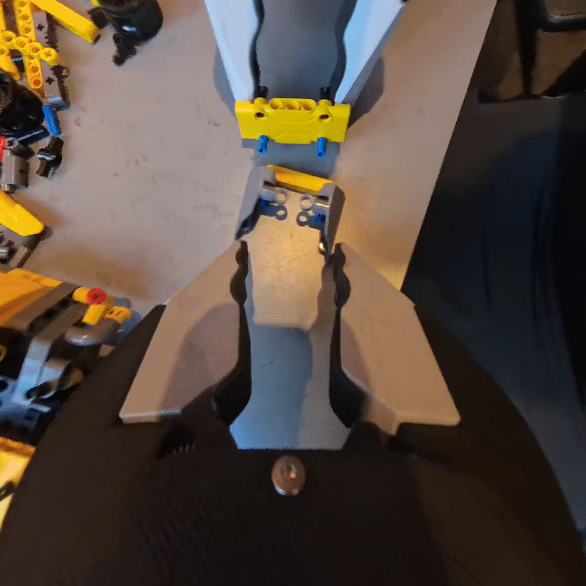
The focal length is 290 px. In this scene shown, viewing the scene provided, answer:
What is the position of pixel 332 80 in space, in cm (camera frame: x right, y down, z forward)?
(2.0, -11.0, 14.1)

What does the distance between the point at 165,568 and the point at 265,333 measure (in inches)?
4.92

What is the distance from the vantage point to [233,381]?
0.236 ft

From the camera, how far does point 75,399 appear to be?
6.7 cm

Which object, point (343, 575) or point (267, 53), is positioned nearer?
point (343, 575)

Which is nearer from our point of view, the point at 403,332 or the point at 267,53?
the point at 403,332

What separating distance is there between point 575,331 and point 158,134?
1.161 feet

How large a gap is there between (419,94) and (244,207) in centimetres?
12.8

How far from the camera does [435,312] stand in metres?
0.300

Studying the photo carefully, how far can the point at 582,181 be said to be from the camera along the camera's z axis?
238 mm

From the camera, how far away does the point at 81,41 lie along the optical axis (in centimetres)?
16.1

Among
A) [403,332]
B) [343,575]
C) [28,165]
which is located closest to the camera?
[343,575]

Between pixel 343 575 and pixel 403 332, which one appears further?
pixel 403 332

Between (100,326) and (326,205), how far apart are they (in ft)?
0.413

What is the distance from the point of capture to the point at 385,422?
66 mm

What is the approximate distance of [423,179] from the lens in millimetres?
170

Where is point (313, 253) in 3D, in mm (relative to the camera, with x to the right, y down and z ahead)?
(12, -24, 168)

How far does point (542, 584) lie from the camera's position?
4.2 cm

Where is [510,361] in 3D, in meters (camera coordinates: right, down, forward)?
(0.205, 0.062, 0.278)

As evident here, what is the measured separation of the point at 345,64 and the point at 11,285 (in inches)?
6.97

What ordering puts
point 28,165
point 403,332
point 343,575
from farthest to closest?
point 28,165, point 403,332, point 343,575

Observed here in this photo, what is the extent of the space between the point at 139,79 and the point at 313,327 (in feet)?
0.586

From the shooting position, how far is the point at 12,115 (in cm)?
14.7
